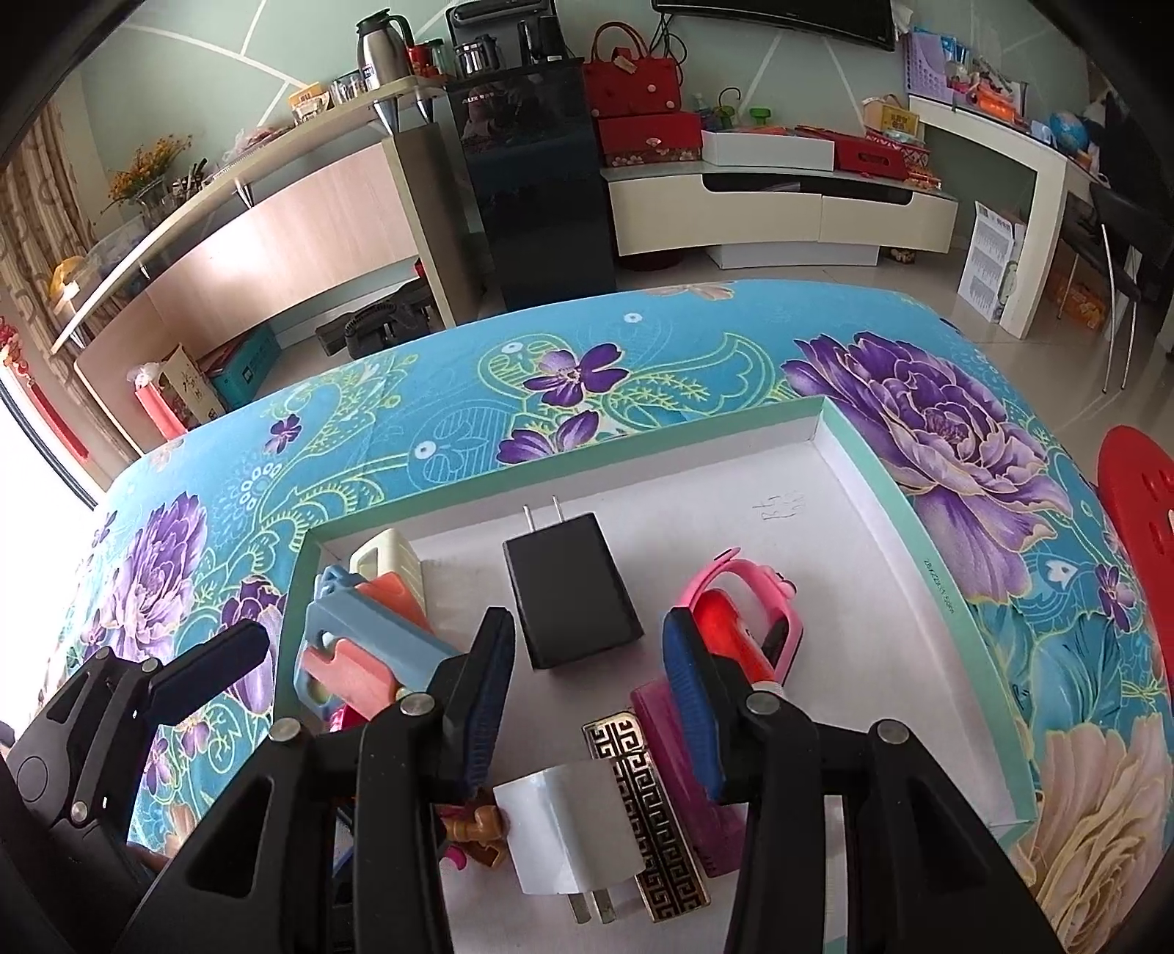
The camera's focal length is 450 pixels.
the black charger width across: 40 mm
